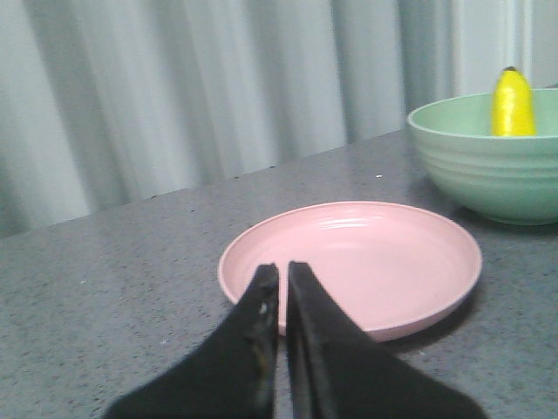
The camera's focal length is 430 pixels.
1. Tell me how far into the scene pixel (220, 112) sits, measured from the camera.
667mm
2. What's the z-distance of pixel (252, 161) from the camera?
691mm
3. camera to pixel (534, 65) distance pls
897mm
